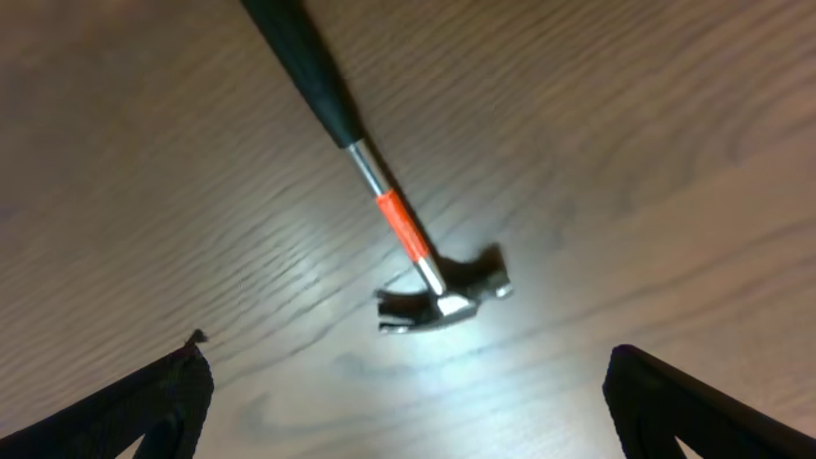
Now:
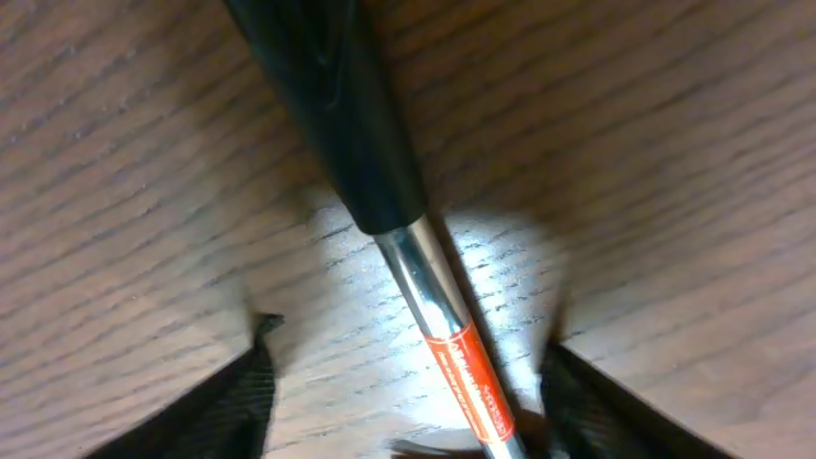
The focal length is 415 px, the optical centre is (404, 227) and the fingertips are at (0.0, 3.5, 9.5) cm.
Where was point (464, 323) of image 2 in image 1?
[387, 188]
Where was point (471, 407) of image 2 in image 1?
[402, 235]
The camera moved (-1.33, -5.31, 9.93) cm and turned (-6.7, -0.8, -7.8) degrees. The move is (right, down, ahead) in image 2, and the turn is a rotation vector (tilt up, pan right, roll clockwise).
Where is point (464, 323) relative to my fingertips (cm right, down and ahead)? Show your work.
In image 1: (387, 188)
Lens distortion: small
With the camera's turn undone = (387, 188) rotated by (6.7, 0.8, 7.8) degrees = (401, 137)
Parallax in y = 137 - 323 = -186 px
Pixels from centre = 137 - 227 = -90 px
Depth = (focal length * move down - pixels from centre * move ahead) / parallax = (415 * (-5.31) - (-90) * 9.93) / (-186) = (-2203.65 - (-893.7)) / (-186) = -1309.95 / (-186) = 7.0 cm
Right of the camera = (x - centre x) * depth / focal length = (464 - 404) * 7.0 / 415 = 1.0 cm
Down from the camera = (y - centre y) * depth / focal length = (323 - 227) * 7.0 / 415 = 1.6 cm
From the fingertips = (right, down, depth) - fingertips = (1.0, 1.6, 7.0) - (0.0, 3.5, 9.5) = (1.0, -1.9, -2.5) cm
If I closed now, would that point be between the fingertips? no
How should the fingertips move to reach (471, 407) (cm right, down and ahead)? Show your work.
In image 1: (402, 235)
Lens distortion: small
With the camera's turn undone = (402, 235) rotated by (6.7, 0.8, 7.8) degrees = (410, 187)
Parallax in y = 187 - 407 = -220 px
Pixels from centre = 187 - 227 = -40 px
Depth = (focal length * move down - pixels from centre * move ahead) / parallax = (415 * (-5.31) - (-40) * 9.93) / (-220) = (-2203.65 - (-397.2)) / (-220) = -1806.45 / (-220) = 8.2 cm
Right of the camera = (x - centre x) * depth / focal length = (471 - 404) * 8.2 / 415 = 1.3 cm
Down from the camera = (y - centre y) * depth / focal length = (407 - 227) * 8.2 / 415 = 3.6 cm
From the fingertips = (right, down, depth) - fingertips = (1.3, 3.6, 8.2) - (0.0, 3.5, 9.5) = (1.3, 0.1, -1.3) cm
If I closed now, would that point be between the fingertips? yes
